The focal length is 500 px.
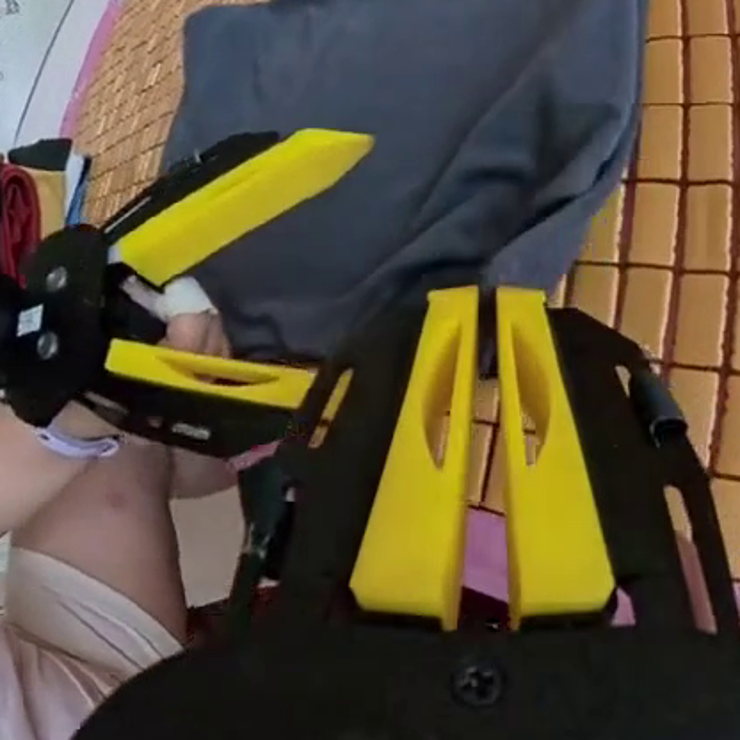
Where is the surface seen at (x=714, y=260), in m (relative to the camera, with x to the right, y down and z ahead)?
(0.137, -0.041, 0.165)

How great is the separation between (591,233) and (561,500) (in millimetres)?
171

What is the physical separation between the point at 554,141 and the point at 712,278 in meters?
0.10

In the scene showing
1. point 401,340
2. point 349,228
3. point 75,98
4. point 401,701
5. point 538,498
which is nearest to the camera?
point 401,701

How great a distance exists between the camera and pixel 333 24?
326 mm

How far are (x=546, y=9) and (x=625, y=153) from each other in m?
0.11

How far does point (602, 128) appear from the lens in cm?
18.2

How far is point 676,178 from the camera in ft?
0.58

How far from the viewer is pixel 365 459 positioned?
3.17 inches

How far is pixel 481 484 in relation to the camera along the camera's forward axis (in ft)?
0.74

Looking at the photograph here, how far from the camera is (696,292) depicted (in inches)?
6.72

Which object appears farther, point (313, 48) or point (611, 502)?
point (313, 48)

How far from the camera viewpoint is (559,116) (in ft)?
0.65

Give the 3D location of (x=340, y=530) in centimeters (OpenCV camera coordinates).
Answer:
(-0.5, 2.3, 7.2)

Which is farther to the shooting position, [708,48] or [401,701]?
[708,48]

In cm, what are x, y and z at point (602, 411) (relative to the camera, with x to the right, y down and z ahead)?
(3.9, 0.8, 7.9)

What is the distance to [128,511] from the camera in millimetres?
509

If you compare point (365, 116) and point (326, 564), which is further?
point (365, 116)

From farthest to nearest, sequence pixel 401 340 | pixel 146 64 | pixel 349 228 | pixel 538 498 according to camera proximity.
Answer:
pixel 146 64
pixel 349 228
pixel 401 340
pixel 538 498

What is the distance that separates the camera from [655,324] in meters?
0.18

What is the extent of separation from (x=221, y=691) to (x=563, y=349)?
0.08m

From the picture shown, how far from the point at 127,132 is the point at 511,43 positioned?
23.70 inches

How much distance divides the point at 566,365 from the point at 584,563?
39 millimetres
